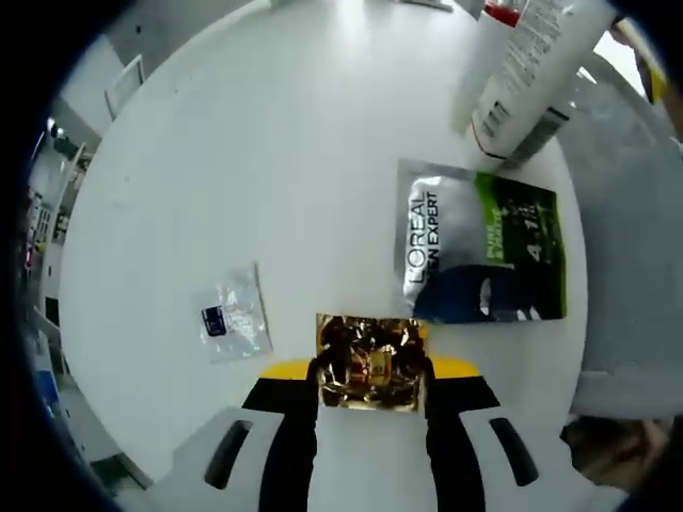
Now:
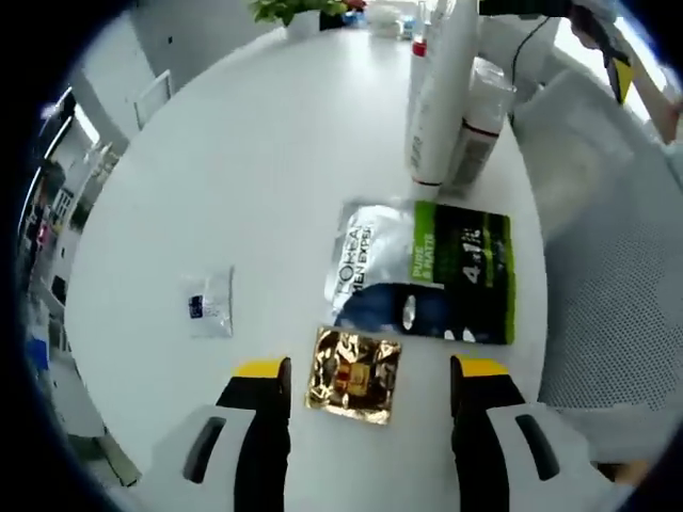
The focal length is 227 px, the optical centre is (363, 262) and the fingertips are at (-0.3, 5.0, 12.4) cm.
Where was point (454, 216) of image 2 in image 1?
[511, 191]
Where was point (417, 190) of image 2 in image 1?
[482, 161]
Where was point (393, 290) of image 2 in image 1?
[468, 274]
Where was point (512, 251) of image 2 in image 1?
[560, 227]
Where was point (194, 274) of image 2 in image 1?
[212, 281]
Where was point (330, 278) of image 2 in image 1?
[396, 265]
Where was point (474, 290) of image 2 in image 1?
[536, 268]
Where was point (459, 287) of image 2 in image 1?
[526, 266]
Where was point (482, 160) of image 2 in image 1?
[549, 137]
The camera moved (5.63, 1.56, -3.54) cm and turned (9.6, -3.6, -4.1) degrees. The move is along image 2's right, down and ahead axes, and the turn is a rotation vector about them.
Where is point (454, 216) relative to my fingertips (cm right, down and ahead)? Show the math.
Match in image 1: (511, 191)
Lens distortion: too large to triangulate
Estimated depth: about 18.5 cm
Right of the camera: about 8.0 cm
Down from the camera: about -4.0 cm
From the fingertips = (right, down, depth) - fingertips = (8.0, -4.0, 18.5) - (-0.3, 5.0, 12.4) = (8.3, -9.0, 6.1) cm
Between the fingers? no
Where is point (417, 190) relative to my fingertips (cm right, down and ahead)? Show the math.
Match in image 1: (482, 161)
Lens distortion: too large to triangulate
Estimated depth: about 17.9 cm
Right of the camera: about 4.6 cm
Down from the camera: about -6.0 cm
From the fingertips = (right, down, depth) - fingertips = (4.6, -6.0, 17.9) - (-0.3, 5.0, 12.4) = (4.9, -11.0, 5.5) cm
Between the fingers? no
